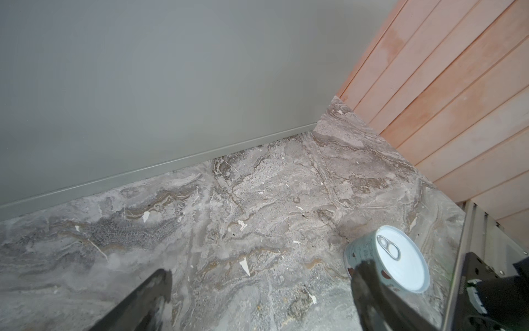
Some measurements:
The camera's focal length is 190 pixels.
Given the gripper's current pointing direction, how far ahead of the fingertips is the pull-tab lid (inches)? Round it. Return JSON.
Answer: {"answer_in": 4}
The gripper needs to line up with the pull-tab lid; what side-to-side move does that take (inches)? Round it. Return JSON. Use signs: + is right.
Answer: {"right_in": 7}
